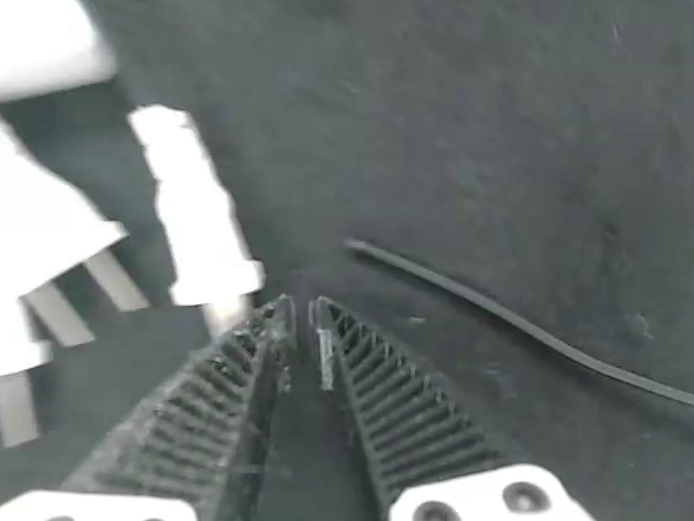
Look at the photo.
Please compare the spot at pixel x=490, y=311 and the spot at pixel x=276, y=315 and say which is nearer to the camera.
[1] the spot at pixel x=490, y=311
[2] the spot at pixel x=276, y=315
[2]
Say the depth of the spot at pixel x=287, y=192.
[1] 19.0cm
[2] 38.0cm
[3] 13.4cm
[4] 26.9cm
[3]
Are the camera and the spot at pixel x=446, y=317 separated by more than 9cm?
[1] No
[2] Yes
[2]
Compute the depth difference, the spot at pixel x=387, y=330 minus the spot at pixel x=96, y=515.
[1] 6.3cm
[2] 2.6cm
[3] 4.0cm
[1]
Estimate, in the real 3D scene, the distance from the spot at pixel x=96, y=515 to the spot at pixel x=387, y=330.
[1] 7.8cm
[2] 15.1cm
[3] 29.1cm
[1]
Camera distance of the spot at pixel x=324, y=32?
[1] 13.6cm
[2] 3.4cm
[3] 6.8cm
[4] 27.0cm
[1]
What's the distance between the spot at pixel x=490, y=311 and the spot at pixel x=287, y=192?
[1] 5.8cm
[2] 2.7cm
[1]
